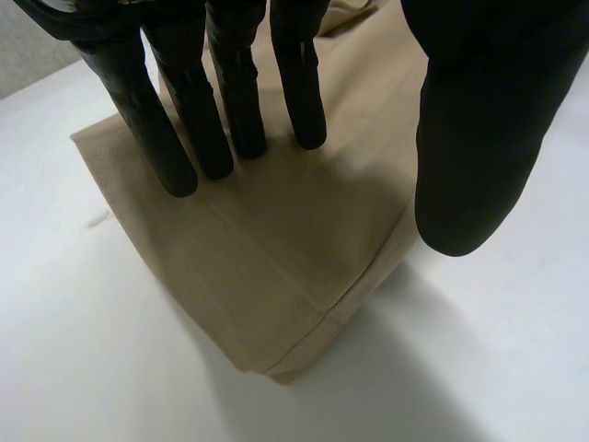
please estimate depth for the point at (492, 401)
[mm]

Its depth is about 145 mm.

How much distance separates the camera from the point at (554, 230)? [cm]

It's roughly 18.4 cm from the lens.

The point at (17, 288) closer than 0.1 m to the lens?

No.

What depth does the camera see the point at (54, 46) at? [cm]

The point at (54, 46) sits about 64.3 cm away.

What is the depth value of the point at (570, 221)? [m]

0.186 m or so.

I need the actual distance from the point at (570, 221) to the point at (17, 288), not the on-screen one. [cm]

Around 32.8 cm, point to point.

